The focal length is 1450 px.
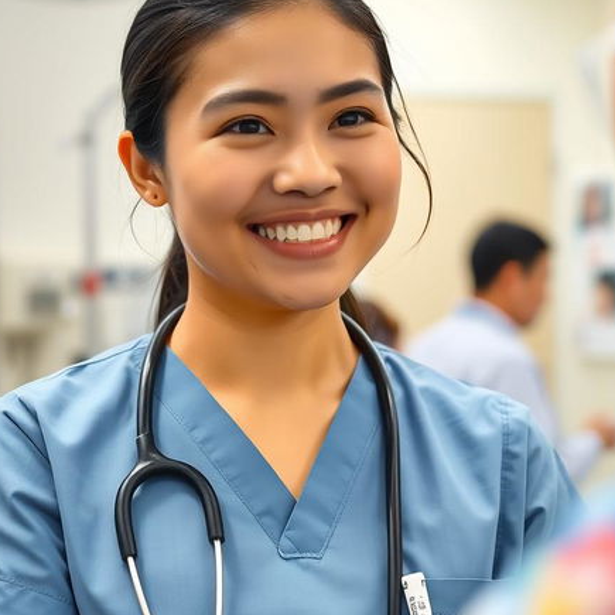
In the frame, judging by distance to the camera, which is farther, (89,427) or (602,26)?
(602,26)

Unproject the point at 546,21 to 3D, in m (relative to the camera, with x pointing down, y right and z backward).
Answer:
(-1.05, 0.88, -5.32)

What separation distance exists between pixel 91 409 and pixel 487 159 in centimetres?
421

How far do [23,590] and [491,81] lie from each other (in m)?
4.35

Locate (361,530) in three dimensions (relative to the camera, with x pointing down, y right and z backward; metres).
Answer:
(0.18, 0.04, -1.18)

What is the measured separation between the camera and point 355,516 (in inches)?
46.9

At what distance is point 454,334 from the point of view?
3421mm

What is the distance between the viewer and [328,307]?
126cm

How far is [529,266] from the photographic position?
3.71 m

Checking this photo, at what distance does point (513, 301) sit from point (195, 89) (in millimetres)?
2608

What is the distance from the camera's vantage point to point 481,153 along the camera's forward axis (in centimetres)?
528

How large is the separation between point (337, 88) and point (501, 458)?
0.35m

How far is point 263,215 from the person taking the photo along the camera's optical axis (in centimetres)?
114

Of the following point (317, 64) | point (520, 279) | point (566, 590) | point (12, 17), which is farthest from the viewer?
point (12, 17)

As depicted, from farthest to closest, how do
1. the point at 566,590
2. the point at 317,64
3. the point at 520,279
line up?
1. the point at 520,279
2. the point at 317,64
3. the point at 566,590

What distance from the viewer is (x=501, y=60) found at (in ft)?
17.3

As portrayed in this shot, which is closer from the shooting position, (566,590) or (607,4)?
(566,590)

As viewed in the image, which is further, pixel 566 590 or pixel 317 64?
pixel 317 64

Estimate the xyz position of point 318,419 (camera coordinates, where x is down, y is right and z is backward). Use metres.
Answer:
(0.10, 0.01, -1.25)

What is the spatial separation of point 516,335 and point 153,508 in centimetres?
250

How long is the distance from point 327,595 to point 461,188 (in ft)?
13.8

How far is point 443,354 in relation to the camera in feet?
11.1

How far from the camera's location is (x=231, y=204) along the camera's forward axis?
113cm
